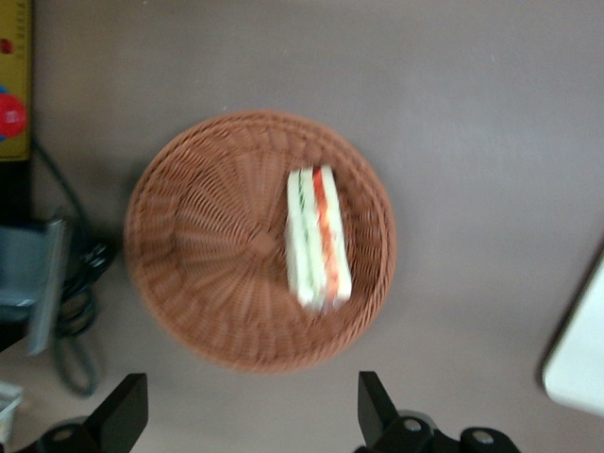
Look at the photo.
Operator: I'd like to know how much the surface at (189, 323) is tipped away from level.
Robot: 49 deg
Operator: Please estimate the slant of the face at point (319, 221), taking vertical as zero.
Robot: 48 deg
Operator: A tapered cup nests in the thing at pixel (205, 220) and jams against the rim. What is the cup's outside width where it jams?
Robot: 274 millimeters
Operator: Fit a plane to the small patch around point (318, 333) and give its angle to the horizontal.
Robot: 52 deg
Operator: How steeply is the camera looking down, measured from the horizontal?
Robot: 78 deg
